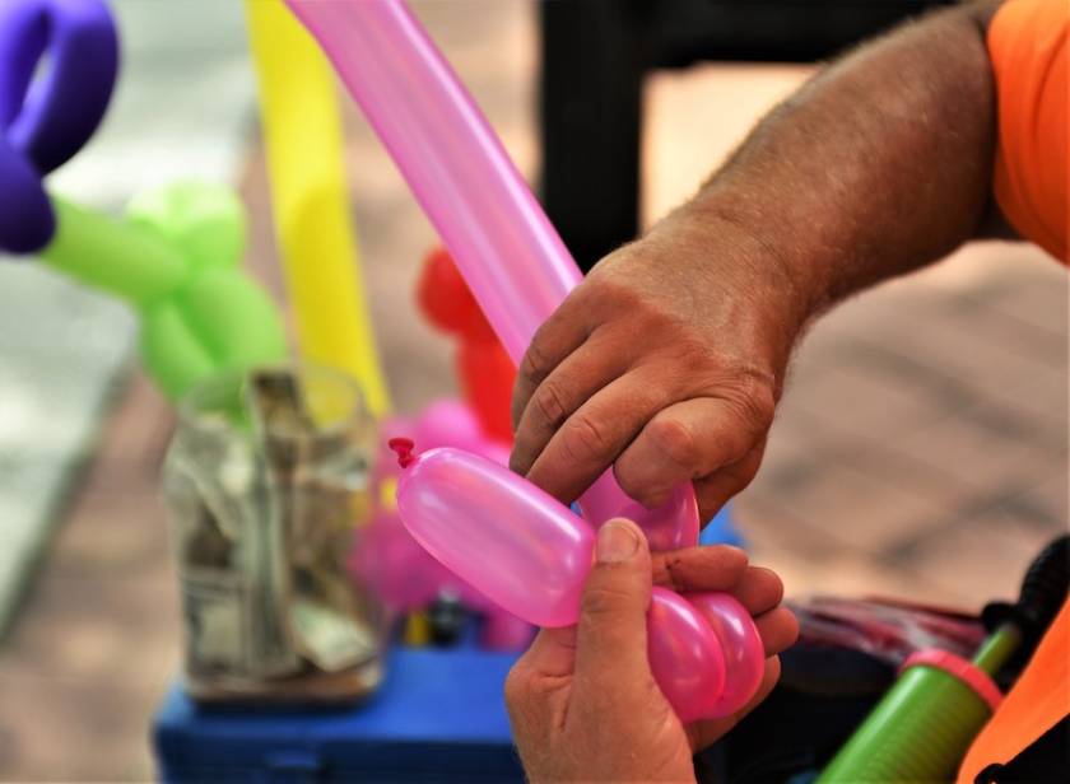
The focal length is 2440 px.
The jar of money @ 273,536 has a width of 0.14 meters.
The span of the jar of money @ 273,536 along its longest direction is 0.24 meters.
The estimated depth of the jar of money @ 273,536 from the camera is 1.75 meters.
